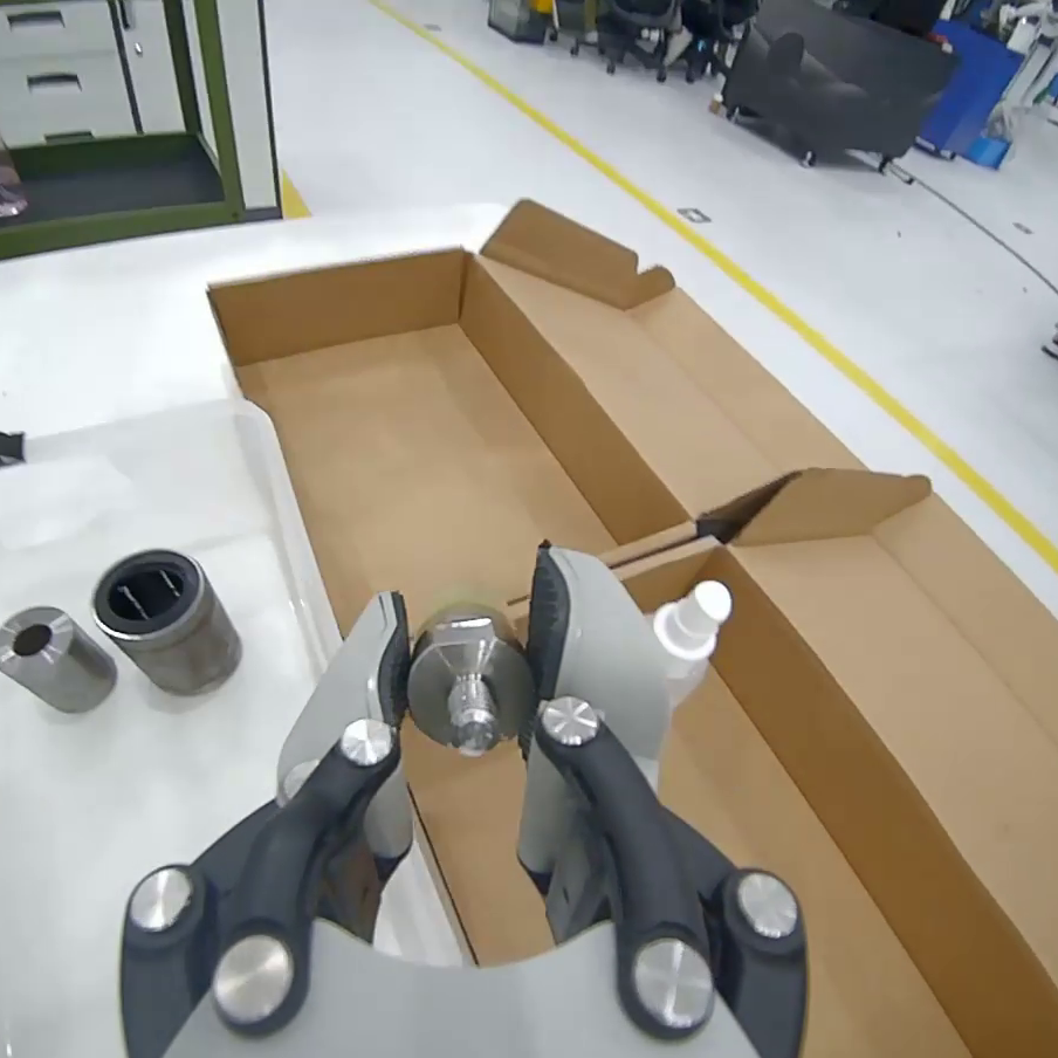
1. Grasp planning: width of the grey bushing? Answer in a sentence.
I'd estimate 1.6 inches.
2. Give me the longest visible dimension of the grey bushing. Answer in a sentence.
It's 2.4 inches long.
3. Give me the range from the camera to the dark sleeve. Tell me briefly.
Roughly 10.0 inches.
